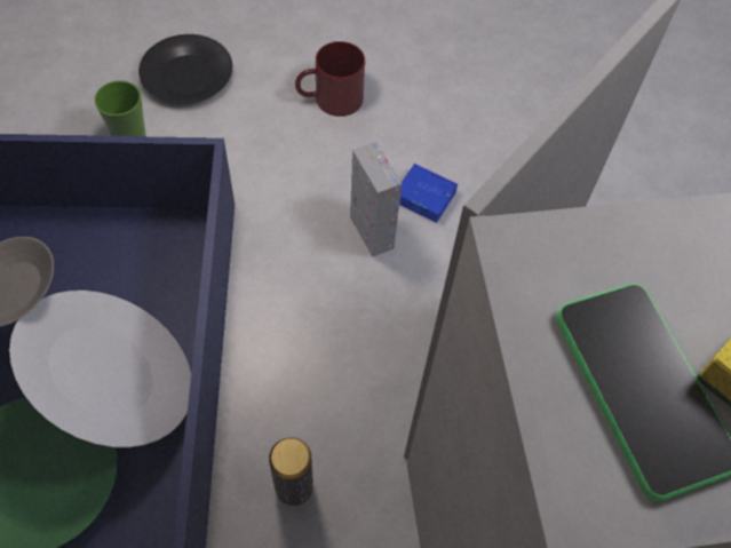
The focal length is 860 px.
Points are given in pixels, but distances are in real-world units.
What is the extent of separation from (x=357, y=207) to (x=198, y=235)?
0.258 meters

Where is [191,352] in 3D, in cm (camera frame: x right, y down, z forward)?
(-25.5, 11.6, 126.7)

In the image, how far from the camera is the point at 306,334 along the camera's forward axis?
1.291 m

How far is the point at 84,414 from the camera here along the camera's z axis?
111.2 cm

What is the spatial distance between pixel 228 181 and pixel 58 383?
1.276 ft

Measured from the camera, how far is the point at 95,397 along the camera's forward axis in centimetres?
114.3

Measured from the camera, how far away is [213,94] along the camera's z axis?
4.887ft

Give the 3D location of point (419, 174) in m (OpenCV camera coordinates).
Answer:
(0.088, -0.163, 1.412)

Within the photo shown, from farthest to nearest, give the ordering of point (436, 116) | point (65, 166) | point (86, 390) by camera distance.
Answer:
1. point (436, 116)
2. point (65, 166)
3. point (86, 390)

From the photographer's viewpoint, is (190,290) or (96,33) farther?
(96,33)

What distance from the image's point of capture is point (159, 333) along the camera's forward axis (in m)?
1.267

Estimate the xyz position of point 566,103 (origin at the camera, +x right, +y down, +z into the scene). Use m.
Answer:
(0.167, -0.142, 0.716)

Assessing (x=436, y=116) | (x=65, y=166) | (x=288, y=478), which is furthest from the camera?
(x=436, y=116)

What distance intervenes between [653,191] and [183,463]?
0.896 metres

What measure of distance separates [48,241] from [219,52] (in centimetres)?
46.1

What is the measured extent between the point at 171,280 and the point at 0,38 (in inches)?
24.26

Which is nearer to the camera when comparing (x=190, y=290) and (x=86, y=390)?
(x=86, y=390)

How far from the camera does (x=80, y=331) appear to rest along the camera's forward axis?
1.201m

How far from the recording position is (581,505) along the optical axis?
0.550 meters

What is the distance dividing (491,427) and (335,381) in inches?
24.29

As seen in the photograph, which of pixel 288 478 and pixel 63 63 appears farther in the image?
pixel 63 63

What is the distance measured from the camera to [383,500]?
117.2 centimetres

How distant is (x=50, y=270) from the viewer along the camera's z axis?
3.815ft
